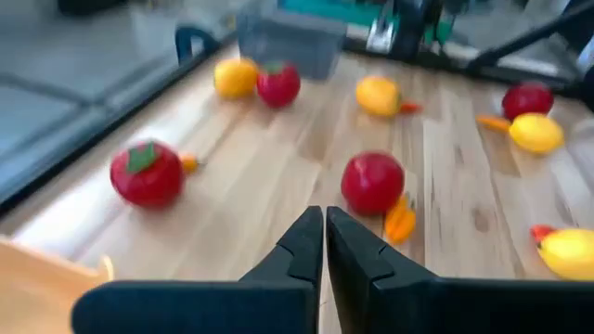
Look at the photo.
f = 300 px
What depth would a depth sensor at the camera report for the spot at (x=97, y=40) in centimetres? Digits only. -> 268.0
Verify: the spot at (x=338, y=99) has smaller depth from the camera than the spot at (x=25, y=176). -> no
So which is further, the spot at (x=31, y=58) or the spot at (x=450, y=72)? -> spot at (x=31, y=58)
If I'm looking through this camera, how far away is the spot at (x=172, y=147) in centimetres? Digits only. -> 38.9
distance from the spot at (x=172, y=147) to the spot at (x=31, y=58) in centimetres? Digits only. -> 283.9
